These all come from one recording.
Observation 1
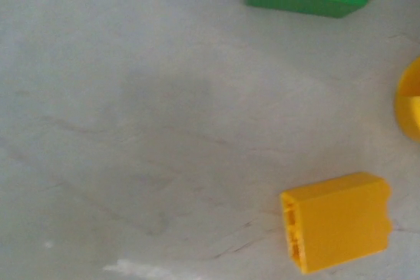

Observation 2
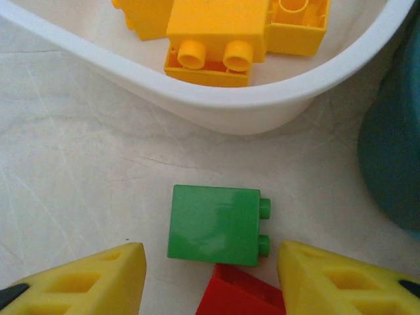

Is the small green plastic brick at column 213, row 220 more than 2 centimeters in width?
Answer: Yes
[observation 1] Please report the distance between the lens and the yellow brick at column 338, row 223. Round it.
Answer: Around 12 centimeters.
